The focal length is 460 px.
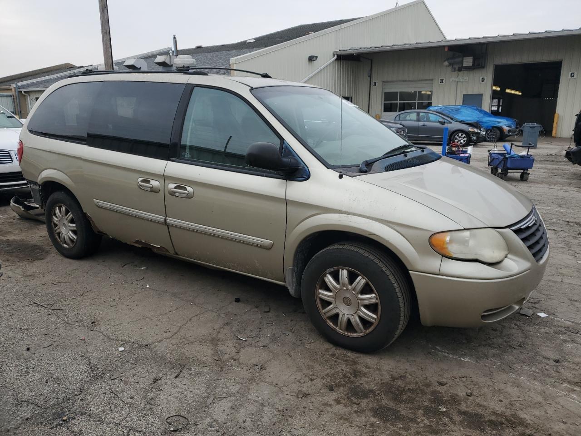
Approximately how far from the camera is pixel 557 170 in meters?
11.6

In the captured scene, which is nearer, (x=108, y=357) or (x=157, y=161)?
(x=108, y=357)

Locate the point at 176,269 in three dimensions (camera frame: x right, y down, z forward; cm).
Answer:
(-116, 52, 469)

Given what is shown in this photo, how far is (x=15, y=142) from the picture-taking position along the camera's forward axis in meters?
7.89

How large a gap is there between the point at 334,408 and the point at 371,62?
25494mm

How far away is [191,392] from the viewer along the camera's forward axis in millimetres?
2744

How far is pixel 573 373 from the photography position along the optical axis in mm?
2939

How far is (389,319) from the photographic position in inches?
115

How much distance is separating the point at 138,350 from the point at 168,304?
2.40ft

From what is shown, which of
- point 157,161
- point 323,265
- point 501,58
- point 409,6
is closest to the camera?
point 323,265

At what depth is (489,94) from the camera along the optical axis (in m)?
22.7

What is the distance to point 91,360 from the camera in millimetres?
3088

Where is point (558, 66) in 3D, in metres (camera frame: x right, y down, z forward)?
(15.64, -8.88, 27.02)

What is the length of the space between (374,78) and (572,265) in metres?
22.9

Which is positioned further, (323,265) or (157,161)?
(157,161)

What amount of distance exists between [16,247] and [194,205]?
10.3 ft

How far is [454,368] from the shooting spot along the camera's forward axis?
302 centimetres

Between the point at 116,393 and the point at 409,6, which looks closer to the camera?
the point at 116,393

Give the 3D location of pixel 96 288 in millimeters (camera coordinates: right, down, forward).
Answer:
(-1785, 651, 4262)

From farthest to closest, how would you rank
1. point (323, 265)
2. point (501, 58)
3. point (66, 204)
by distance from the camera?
point (501, 58) > point (66, 204) > point (323, 265)

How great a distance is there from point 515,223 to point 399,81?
2411 centimetres

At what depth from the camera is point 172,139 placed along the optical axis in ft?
12.5

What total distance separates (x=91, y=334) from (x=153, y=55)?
86.0 feet
